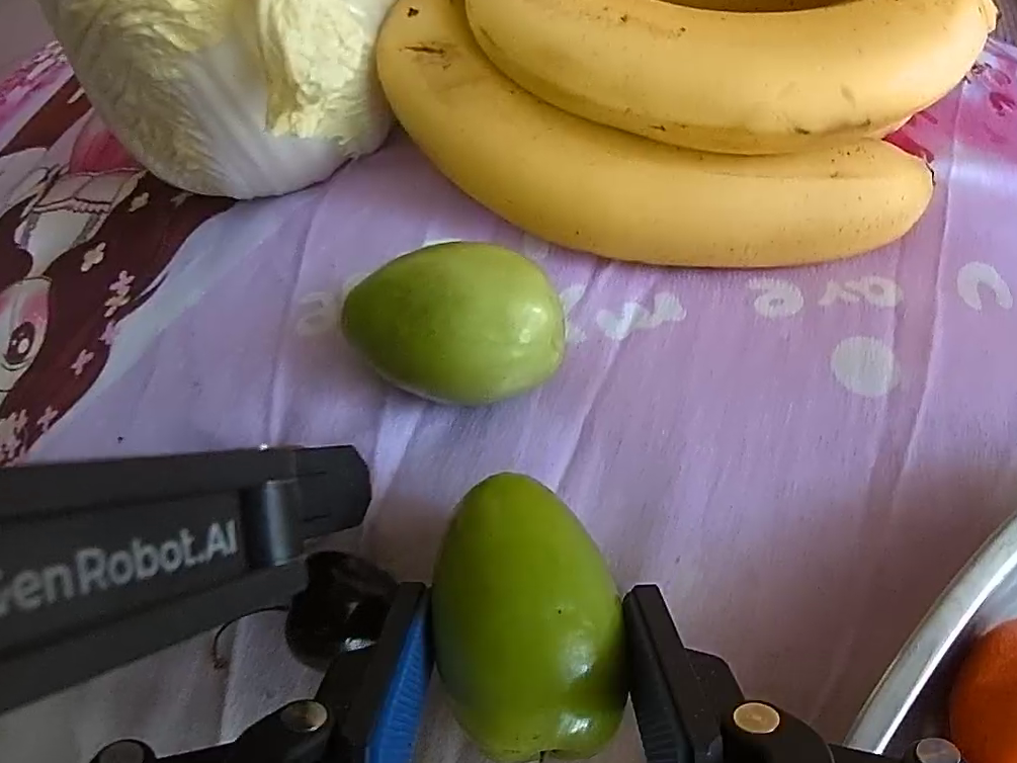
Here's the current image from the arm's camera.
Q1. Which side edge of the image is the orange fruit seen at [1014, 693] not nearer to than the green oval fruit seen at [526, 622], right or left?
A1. left

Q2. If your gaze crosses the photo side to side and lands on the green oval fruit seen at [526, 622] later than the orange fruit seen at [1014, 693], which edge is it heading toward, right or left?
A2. left

